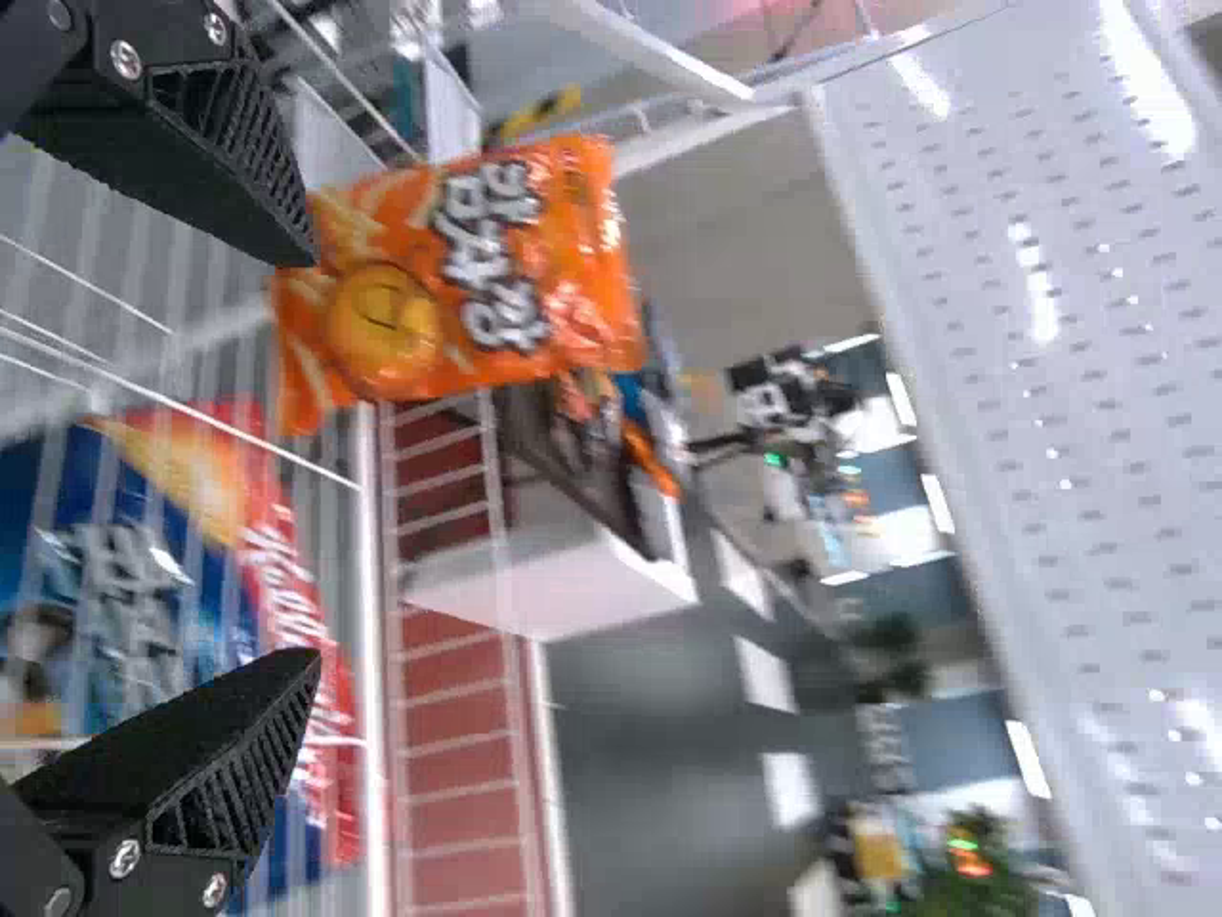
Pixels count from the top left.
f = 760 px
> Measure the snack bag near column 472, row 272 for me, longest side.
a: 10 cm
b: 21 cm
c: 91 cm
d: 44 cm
b: 21 cm
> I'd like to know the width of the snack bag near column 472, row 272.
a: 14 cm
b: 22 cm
a: 14 cm
